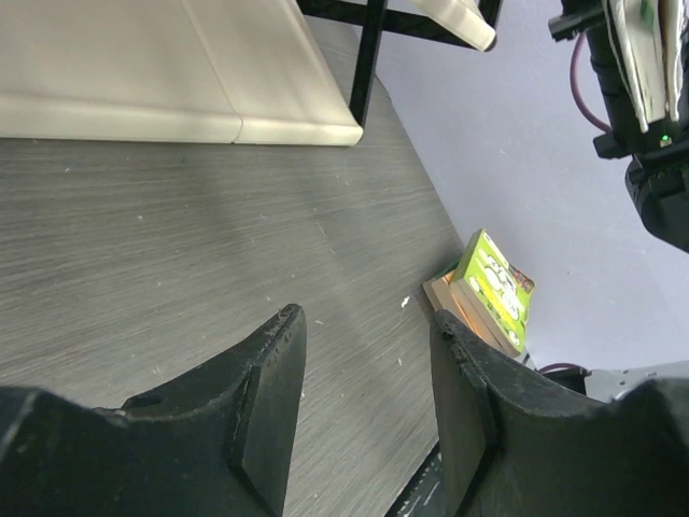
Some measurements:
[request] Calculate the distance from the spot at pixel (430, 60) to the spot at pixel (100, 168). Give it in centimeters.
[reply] My estimate is 63.0 cm.
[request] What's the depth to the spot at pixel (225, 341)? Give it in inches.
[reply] It's 14.1 in away.
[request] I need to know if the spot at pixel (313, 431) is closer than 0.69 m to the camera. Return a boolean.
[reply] True
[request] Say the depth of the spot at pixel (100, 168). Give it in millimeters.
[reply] Estimated at 341 mm.
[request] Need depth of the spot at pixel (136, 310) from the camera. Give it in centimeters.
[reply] The camera is 31.5 cm from the spot at pixel (136, 310).
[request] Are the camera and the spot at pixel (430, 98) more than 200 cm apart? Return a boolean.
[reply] False
